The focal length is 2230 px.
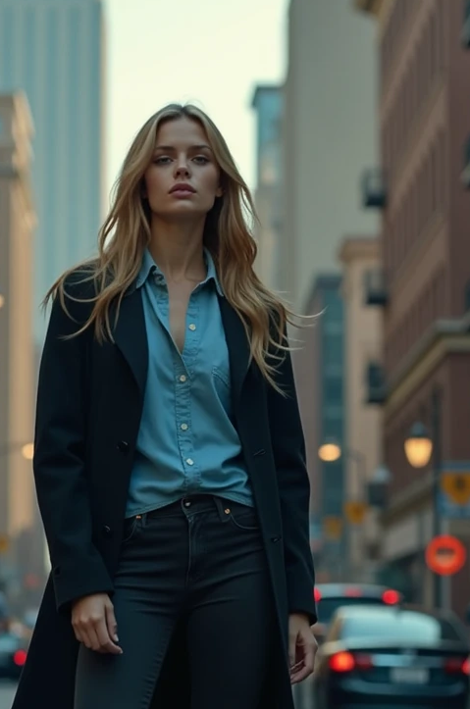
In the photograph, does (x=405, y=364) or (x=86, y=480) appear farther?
(x=405, y=364)

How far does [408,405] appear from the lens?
7175cm

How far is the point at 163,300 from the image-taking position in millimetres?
5063

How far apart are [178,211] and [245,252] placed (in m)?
0.23

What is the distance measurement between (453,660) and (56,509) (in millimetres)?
16386

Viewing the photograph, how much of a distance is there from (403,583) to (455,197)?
51.6 ft

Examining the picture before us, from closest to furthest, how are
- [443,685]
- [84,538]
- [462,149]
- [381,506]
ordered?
1. [84,538]
2. [443,685]
3. [462,149]
4. [381,506]

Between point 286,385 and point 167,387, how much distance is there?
0.34m

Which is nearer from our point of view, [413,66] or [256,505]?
[256,505]

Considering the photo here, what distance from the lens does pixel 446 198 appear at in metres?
62.4

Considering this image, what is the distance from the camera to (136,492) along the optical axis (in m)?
4.81

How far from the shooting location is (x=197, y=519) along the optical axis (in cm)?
477

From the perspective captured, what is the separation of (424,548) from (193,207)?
58927 mm

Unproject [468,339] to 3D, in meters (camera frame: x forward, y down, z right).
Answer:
(61.56, -0.41, 6.41)

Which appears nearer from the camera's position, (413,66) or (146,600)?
(146,600)

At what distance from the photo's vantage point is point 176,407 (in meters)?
4.87

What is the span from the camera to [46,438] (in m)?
4.83

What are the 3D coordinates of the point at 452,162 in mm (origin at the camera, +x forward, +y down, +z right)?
(61687, -5300, 6000)

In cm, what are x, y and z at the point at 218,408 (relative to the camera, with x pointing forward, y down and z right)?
(489, 12, -4)

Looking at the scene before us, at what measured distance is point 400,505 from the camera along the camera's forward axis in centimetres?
7304

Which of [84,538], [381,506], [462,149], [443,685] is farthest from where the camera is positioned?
[381,506]

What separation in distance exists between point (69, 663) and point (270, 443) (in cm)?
66

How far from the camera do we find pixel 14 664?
4787 centimetres
